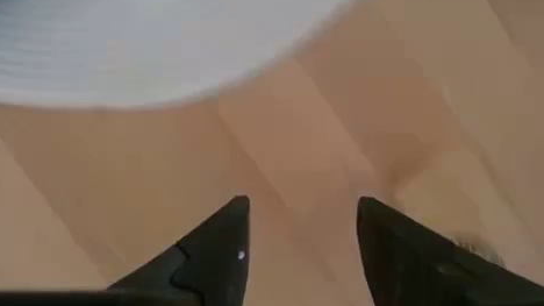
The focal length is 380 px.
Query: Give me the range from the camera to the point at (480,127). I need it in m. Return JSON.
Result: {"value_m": 0.187}
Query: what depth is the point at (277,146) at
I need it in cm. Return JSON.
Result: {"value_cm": 18.6}
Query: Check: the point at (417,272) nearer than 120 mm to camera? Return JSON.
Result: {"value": true}
